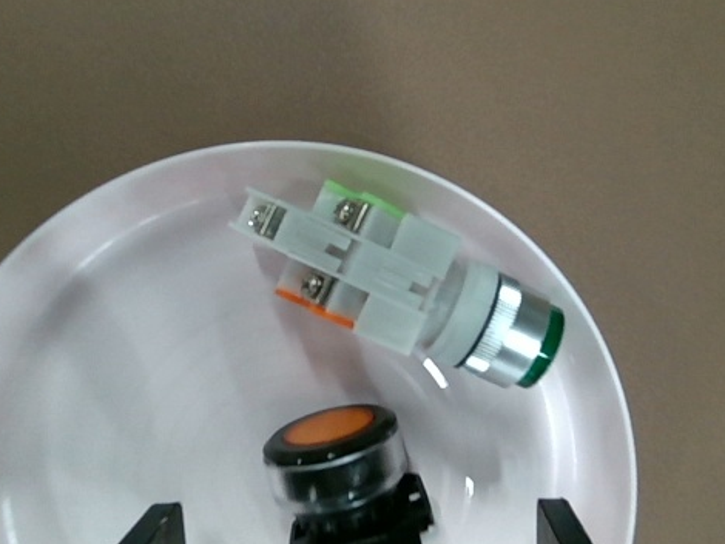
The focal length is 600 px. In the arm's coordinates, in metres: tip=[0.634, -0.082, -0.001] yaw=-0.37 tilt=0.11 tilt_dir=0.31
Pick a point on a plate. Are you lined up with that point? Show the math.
Plate: pixel (42, 382)
Going straight down, the gripper lands at: (360, 510)
Error right in the image: about -0.085 m
Error up in the image: about 0.037 m
Image right, in the arm's axes = (cos(yaw), sin(yaw)) = (cos(-0.37), sin(-0.37)) = (0.932, -0.362)
Image up, in the arm's axes = (-sin(yaw), cos(yaw)) = (0.362, 0.932)
Move = error right * image right + error up * image up = -0.085 * (0.932, -0.362) + 0.037 * (0.362, 0.932) = (-0.066, 0.065) m
Target = tip + move = (0.634, -0.082) + (-0.066, 0.065) = (0.568, -0.017) m
Distance to move = sqrt((-0.066)^2 + 0.065^2) = 0.093 m
Lined up (within 0.02 m)? 0.093 >= 0.02, so no
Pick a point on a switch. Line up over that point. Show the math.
Switch: pixel (341, 463)
Going straight down, the gripper lands at: (360, 510)
Error right in the image: about -0.005 m
Error up in the image: about 0.022 m
Image right, in the arm's axes = (cos(yaw), sin(yaw)) = (cos(-0.37), sin(-0.37)) = (0.932, -0.362)
Image up, in the arm's axes = (-sin(yaw), cos(yaw)) = (0.362, 0.932)
Move = error right * image right + error up * image up = -0.005 * (0.932, -0.362) + 0.022 * (0.362, 0.932) = (0.003, 0.022) m
Target = tip + move = (0.634, -0.082) + (0.003, 0.022) = (0.637, -0.060) m
Distance to move = sqrt(0.003^2 + 0.022^2) = 0.022 m
Lined up before moving (within 0.02 m)? 0.022 >= 0.02, so no
